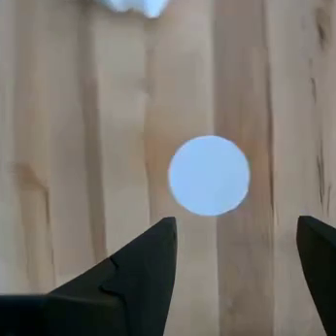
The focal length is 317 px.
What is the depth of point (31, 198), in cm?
24.7
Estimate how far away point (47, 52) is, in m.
0.234
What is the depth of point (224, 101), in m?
0.235
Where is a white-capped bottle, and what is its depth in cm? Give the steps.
Location: (208, 175)
Edges: (168, 175), (249, 175)
Size in the image = 249 − 168 = 81 px
Actual size ≈ 4.5 cm
Distance = focal length × actual size / size in the image = 317 × 4.5 / 81 = 17.6 cm
